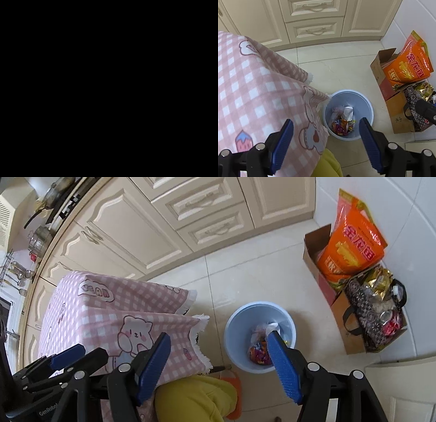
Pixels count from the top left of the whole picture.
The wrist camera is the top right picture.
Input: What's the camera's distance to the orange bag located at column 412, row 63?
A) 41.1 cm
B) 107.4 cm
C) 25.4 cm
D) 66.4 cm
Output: D
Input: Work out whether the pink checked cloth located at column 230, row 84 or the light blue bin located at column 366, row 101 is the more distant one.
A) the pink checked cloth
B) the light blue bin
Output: B
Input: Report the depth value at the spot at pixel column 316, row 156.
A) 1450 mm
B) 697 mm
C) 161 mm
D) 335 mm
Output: C
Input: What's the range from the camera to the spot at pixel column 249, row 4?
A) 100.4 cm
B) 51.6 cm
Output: B
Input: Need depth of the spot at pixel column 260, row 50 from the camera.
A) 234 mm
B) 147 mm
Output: A
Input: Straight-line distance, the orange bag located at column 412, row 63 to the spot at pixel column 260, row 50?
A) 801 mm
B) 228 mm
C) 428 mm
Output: A
